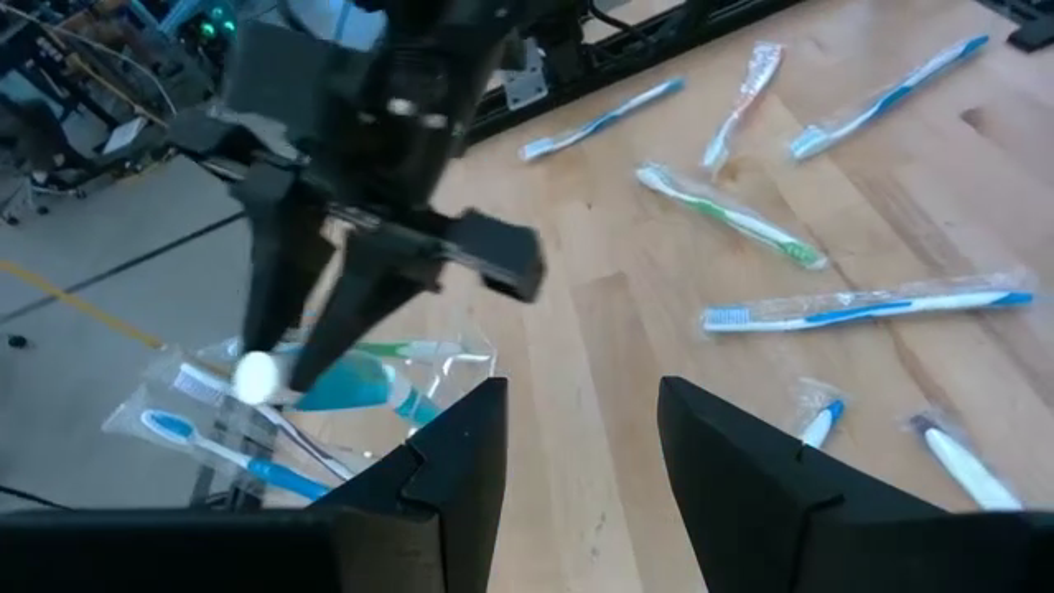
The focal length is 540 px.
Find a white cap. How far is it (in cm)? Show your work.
Location: (257, 378)
Endpoints: (257, 351), (261, 404)
Size in pixels = √((261 − 257)² + (404 − 351)²) = 53 px
True size ≈ 2.2 cm
Distance from the camera = focal length × true size / size in pixels = 540 × 2.2 / 53 = 22.4 cm
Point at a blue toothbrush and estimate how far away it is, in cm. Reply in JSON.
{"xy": [170, 425], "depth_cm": 27.8}
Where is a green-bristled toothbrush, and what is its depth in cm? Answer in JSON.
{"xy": [694, 195], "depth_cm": 45.9}
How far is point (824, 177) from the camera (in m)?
0.422
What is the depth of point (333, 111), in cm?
17.8
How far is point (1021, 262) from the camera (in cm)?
32.5
